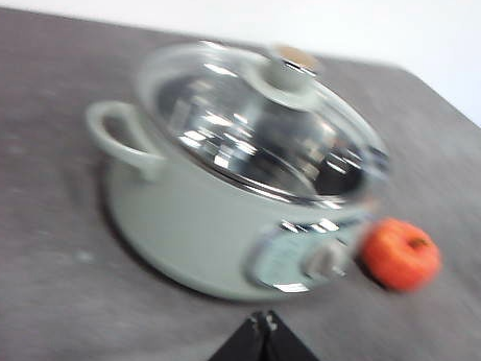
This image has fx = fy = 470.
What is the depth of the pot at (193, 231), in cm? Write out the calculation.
Real span ~ 24.2 cm
Edges: (144, 60), (328, 280)
Span in the image = sqrt((328 - 144)**2 + (280 - 60)**2) = 287 px
Distance = focal length * real span / span in the image = 470 * 24.2 / 287 = 39.6 cm
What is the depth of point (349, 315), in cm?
47.4
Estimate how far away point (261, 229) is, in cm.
34.6
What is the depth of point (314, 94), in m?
0.399
